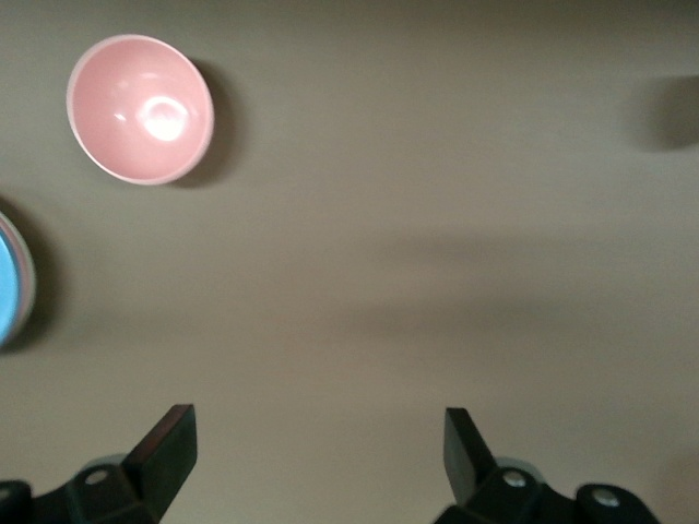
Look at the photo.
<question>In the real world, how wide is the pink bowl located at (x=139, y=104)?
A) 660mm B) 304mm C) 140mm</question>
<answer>C)</answer>
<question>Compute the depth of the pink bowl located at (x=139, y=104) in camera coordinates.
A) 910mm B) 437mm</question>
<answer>B)</answer>
